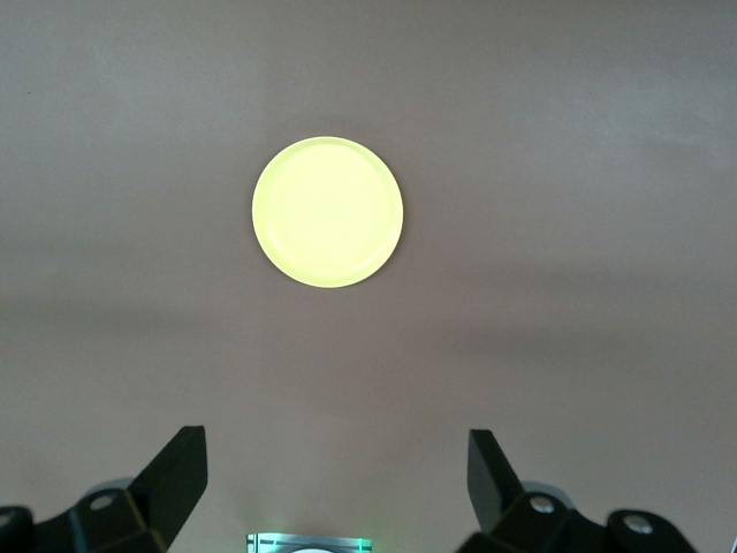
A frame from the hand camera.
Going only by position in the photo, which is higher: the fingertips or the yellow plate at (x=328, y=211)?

The yellow plate at (x=328, y=211).

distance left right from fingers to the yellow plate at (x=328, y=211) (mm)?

39 mm to the left.

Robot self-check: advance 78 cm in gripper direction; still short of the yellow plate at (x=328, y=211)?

Nope.

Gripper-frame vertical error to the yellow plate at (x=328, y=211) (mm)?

97 mm up.

